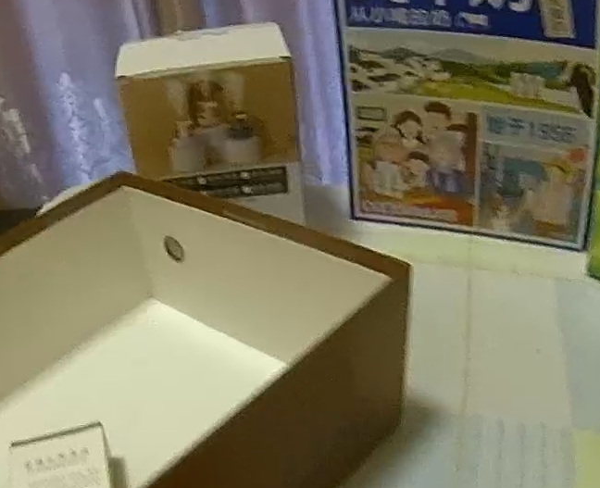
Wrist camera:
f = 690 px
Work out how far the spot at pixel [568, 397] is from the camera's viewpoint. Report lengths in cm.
Roughly 44.1 centimetres.
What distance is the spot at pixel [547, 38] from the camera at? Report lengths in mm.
It's 512 millimetres away.
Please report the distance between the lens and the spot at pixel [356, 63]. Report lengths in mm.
Approximately 573 millimetres.
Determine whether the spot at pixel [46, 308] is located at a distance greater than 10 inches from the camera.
Yes
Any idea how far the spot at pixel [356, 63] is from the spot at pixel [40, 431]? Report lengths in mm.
~385 millimetres
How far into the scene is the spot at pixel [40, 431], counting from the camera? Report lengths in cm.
43.2 centimetres, roughly.
